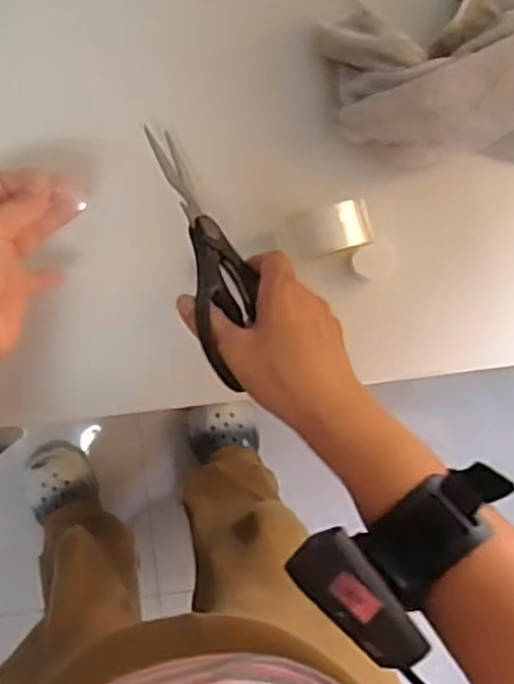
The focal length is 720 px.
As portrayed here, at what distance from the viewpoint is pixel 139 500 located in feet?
4.107

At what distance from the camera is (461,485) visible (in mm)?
356

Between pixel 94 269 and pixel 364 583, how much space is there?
29.0cm

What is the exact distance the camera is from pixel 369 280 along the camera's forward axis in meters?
0.533

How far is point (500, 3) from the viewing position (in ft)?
1.787

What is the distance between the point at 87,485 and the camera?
117.8 centimetres

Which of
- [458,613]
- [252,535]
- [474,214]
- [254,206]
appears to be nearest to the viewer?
[458,613]

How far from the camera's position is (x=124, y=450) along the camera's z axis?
1.244 metres

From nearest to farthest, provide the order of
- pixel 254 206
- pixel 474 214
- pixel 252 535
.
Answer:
pixel 254 206
pixel 474 214
pixel 252 535

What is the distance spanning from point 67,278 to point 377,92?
24.7 cm

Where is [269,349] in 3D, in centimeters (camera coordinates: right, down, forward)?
(0.5, 0.4, 38.7)

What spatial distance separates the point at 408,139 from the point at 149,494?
0.903 meters

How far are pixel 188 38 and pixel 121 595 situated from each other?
1.826 feet

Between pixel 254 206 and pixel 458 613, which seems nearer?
pixel 458 613

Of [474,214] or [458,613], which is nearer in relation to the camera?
[458,613]

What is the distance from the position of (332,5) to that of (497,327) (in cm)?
28.9

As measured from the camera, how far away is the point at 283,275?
41.8cm

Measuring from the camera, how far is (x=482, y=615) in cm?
34.4

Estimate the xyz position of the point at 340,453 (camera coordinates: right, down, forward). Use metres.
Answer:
(0.039, 0.055, 0.364)

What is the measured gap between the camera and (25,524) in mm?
1125

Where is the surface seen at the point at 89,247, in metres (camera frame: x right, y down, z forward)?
(-0.123, -0.069, 0.510)

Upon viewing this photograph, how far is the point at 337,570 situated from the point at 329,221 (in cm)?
23.3
